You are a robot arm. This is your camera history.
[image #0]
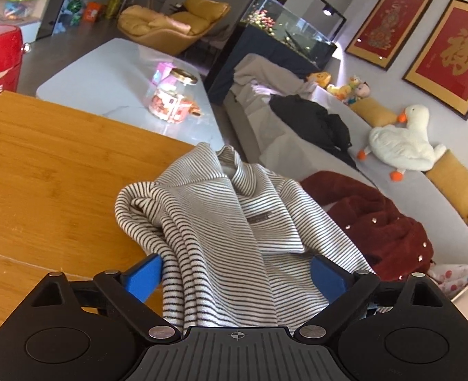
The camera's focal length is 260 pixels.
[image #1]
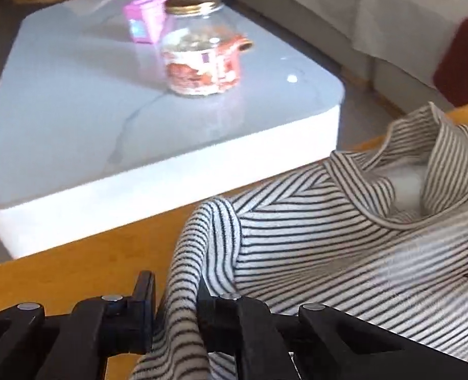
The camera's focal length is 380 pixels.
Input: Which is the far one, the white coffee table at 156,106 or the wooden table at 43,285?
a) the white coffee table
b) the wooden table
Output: a)
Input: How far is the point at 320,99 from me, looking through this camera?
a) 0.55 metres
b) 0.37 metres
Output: a)
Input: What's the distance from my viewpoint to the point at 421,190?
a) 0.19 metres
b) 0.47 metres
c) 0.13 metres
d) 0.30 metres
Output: a)
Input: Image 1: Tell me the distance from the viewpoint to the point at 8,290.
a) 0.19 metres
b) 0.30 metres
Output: a)
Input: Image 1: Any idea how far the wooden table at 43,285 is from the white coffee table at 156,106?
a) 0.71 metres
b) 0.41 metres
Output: b)
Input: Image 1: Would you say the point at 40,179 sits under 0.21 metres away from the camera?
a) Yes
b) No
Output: b)
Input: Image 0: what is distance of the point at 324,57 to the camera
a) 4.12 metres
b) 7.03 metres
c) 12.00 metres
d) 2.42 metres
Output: d)
